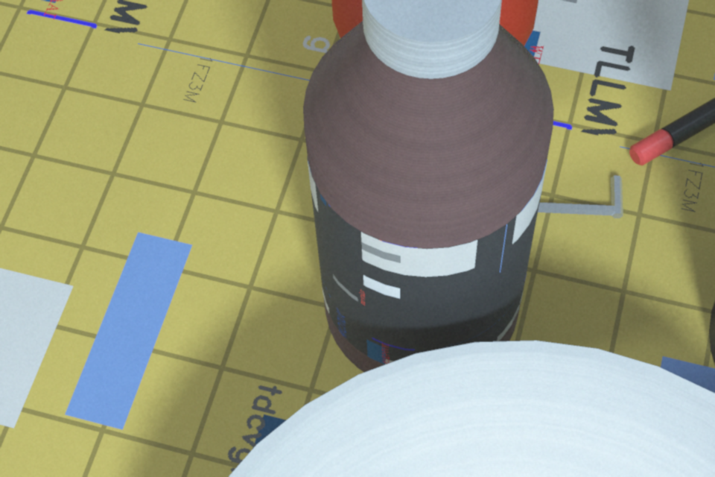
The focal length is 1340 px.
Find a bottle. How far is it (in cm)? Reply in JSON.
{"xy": [425, 177], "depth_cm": 30.5}
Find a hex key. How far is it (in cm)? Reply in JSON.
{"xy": [591, 209], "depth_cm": 43.0}
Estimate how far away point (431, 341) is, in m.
0.37
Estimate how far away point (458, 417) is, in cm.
36.7
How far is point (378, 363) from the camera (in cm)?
39.5
